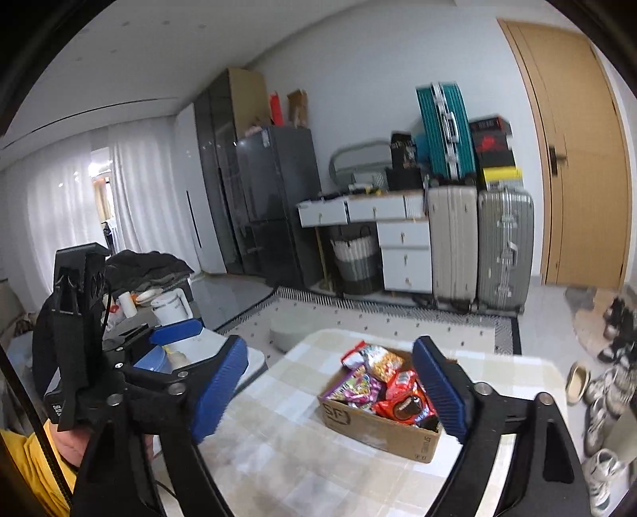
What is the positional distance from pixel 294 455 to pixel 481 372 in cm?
40.4

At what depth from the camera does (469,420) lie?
0.062 m

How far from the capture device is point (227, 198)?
7.702 ft

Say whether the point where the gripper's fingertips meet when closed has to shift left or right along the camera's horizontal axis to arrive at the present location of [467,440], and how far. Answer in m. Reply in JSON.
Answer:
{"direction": "right", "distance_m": 0.041}

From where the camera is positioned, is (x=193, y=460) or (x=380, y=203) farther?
(x=380, y=203)

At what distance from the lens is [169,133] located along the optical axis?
8.196 ft

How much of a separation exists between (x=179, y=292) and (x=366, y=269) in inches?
50.35

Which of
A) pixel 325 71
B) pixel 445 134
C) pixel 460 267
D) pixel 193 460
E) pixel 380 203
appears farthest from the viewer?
pixel 325 71

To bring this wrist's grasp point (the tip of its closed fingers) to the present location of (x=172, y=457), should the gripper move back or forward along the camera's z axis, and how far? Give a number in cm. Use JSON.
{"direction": "back", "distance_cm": 8.7}

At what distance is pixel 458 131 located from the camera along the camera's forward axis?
1072 mm

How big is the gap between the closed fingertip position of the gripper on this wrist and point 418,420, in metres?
0.240

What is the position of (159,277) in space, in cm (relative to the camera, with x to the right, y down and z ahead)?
(-120.2, 1.4, 141.6)

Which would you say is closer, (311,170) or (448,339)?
(448,339)

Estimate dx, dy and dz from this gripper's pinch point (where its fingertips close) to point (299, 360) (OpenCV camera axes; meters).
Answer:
(-0.078, 0.178, 0.458)

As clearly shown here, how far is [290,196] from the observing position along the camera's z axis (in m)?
1.902

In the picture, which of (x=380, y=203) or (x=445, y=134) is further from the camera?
(x=380, y=203)

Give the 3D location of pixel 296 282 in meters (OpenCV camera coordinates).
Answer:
(-0.294, 0.056, 2.158)

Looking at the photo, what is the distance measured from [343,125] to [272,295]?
5.427 feet

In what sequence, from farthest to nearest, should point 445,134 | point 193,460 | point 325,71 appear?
point 325,71 → point 445,134 → point 193,460

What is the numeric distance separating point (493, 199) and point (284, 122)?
6.384ft

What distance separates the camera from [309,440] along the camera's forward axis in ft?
1.180

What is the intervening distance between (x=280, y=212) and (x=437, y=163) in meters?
1.275

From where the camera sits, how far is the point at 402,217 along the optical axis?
4.760 feet

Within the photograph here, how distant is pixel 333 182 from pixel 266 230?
0.748 metres

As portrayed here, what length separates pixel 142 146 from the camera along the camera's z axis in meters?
2.243

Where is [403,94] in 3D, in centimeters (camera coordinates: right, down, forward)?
(56.9, -141.2, 145.2)

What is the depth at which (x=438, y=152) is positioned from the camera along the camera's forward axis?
118.8 cm
